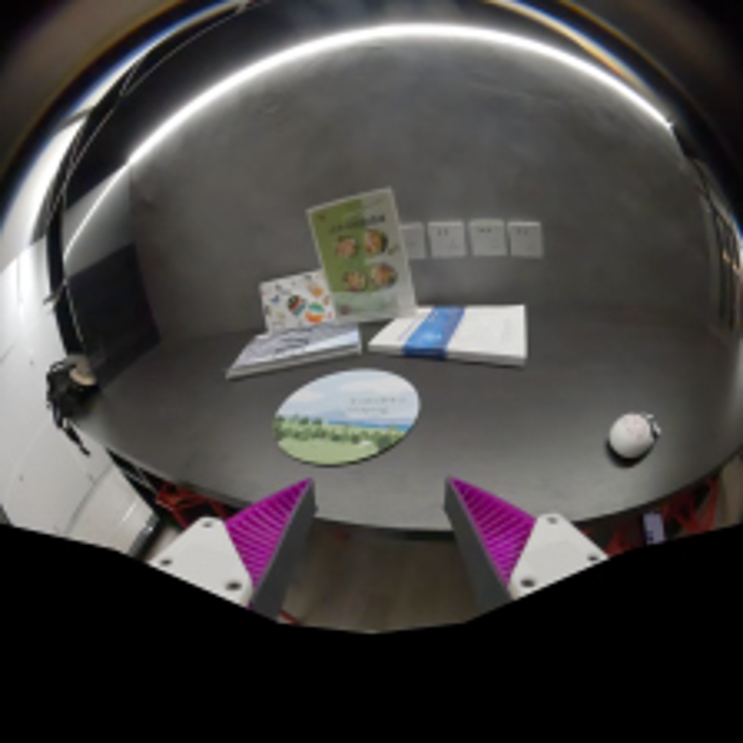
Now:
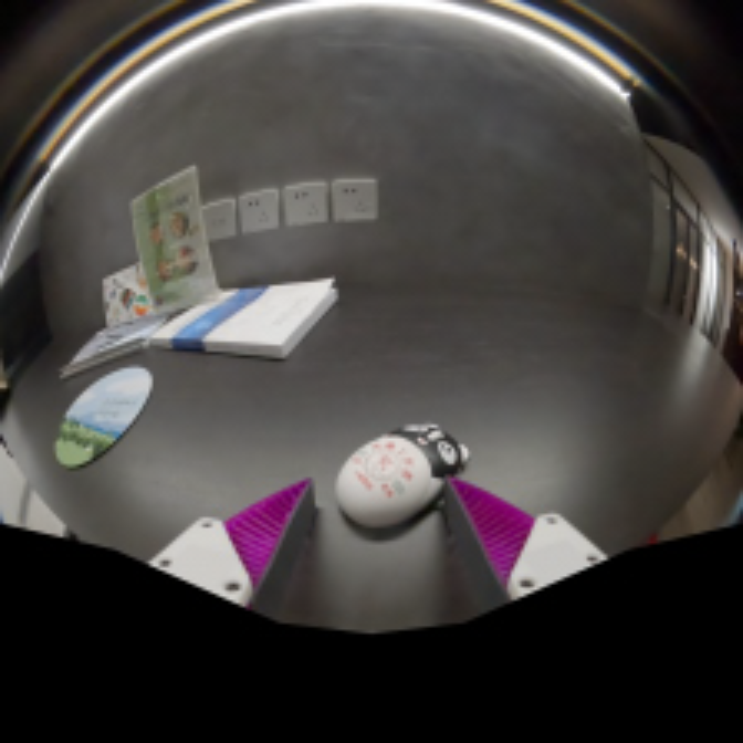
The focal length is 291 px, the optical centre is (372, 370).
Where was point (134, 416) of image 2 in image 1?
[416, 411]
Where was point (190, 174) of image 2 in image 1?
[386, 195]
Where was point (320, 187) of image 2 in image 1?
[499, 226]
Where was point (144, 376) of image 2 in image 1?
[392, 378]
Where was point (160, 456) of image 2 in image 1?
[477, 438]
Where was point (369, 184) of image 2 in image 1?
[536, 227]
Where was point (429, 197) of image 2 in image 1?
[576, 240]
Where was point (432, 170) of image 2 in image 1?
[577, 218]
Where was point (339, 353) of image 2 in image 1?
[557, 363]
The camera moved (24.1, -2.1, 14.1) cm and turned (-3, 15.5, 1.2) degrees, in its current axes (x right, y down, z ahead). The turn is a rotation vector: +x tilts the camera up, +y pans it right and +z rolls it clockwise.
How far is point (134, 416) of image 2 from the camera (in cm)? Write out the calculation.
Same point in image 1: (416, 411)
Lens distortion: too large to triangulate
Depth: about 25.7 cm
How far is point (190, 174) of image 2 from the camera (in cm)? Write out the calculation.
Same point in image 1: (386, 195)
Lens distortion: too large to triangulate
Depth: about 38.5 cm
